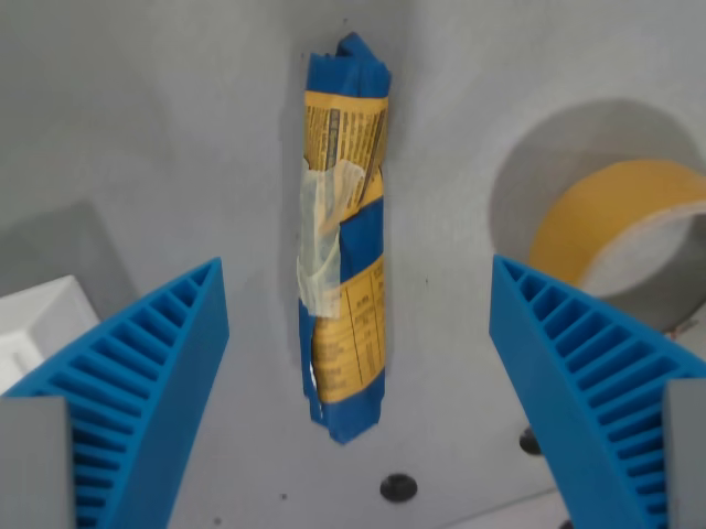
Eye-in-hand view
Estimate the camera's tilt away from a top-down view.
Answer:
23°
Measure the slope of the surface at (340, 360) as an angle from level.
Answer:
24°
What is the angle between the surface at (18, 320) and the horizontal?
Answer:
89°
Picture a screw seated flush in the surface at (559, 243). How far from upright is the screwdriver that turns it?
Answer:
88°
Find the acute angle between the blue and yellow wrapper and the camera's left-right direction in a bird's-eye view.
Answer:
89°
